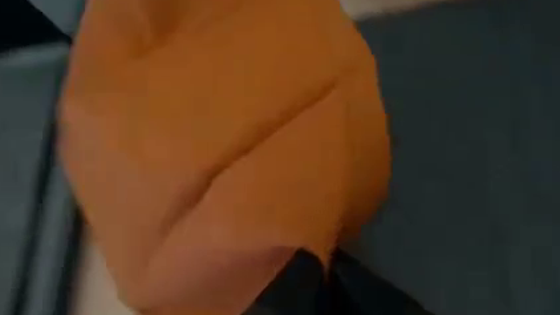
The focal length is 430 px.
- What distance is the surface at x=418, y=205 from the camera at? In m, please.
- Around 0.41 metres.
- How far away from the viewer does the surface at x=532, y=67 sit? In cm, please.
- The camera is 43 centimetres from the surface at x=532, y=67.
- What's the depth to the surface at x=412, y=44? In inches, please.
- Looks like 19 inches.
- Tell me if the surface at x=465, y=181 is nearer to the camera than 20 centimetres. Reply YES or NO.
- NO
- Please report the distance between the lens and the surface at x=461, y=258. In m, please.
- Depth: 0.38 metres.
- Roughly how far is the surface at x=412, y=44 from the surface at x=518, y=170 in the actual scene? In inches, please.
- I'd say 7 inches.
